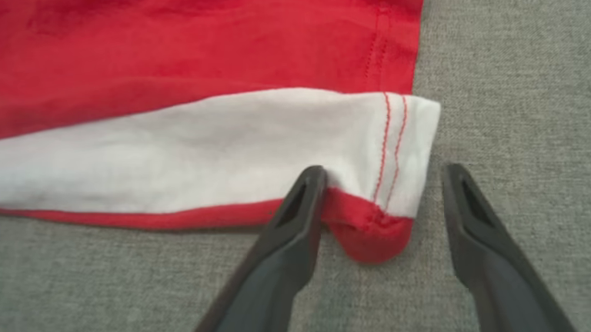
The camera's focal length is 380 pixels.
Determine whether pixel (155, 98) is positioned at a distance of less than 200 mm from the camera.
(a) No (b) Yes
(b) Yes
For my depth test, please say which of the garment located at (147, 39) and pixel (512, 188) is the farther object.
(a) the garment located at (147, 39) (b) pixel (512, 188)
(a) the garment located at (147, 39)
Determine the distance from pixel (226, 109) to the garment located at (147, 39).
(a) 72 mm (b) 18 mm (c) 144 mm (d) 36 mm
(a) 72 mm
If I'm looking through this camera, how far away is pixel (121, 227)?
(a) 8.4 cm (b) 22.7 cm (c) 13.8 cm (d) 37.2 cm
(c) 13.8 cm
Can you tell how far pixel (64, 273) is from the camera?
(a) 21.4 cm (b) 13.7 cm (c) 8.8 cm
(b) 13.7 cm
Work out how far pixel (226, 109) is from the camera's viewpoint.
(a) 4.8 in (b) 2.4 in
(a) 4.8 in
